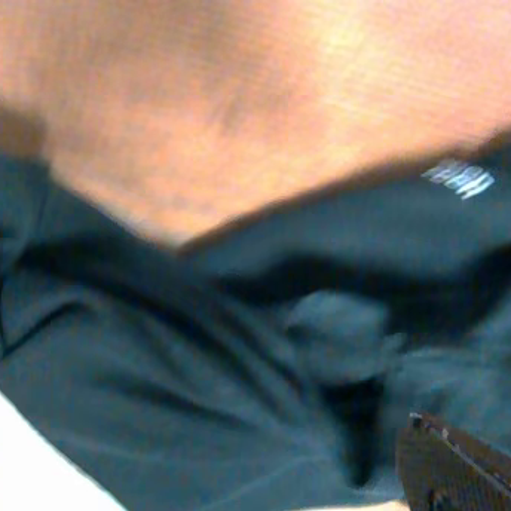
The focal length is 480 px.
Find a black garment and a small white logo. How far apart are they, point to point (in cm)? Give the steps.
Black garment: pixel (220, 369), depth ≈ 22.9 cm
Small white logo: pixel (468, 178), depth ≈ 26.6 cm
Difference in the image plane ≈ 17.0 cm
Depth difference = 26.6 - 22.9 = 3.7 cm
Distance = sqrt(difference in the image plane^2 + depth difference^2) = sqrt(17.0^2 + 3.7^2) = 17.4 cm
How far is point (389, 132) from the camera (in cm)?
28.6
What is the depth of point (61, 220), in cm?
23.7
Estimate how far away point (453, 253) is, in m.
0.28
